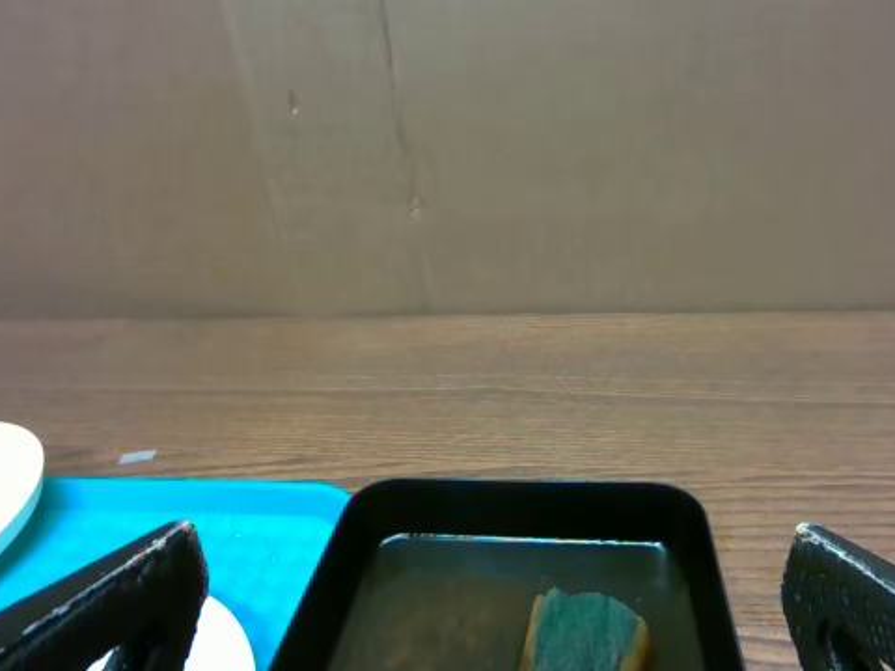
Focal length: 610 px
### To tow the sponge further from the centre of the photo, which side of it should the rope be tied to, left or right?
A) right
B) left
A) right

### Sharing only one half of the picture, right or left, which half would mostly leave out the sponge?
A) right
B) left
B) left

